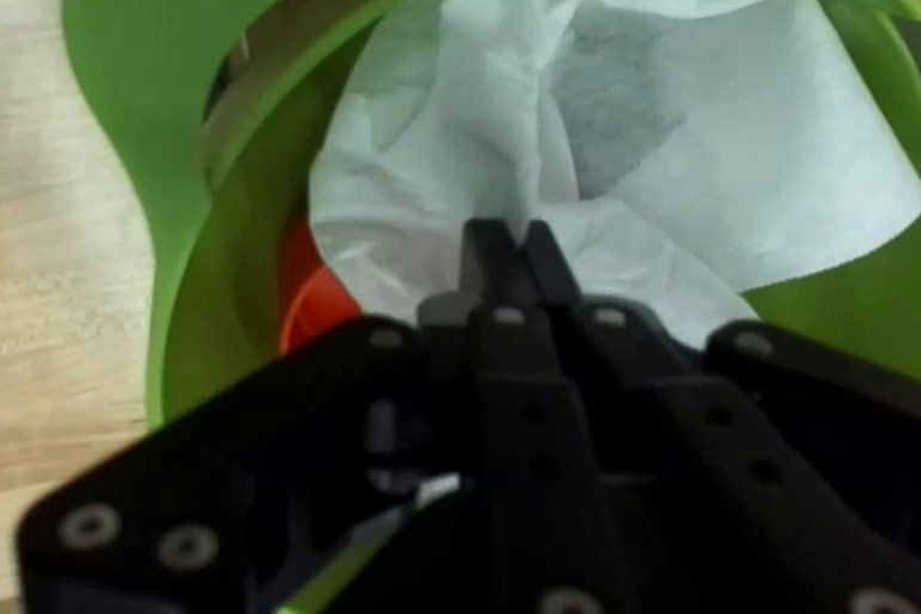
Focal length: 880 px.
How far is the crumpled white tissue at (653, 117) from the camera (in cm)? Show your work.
Real span: about 10.9 cm
Opposite edges: (347, 289), (827, 20)
Apparent span = sqrt((827 - 347)^2 + (289 - 20)^2) = 550 px
Depth = focal length * real span / apparent span = 880 * 10.9 / 550 = 17.4 cm
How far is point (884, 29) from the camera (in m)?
0.174
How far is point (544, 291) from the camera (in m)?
0.139
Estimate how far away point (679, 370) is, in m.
0.110
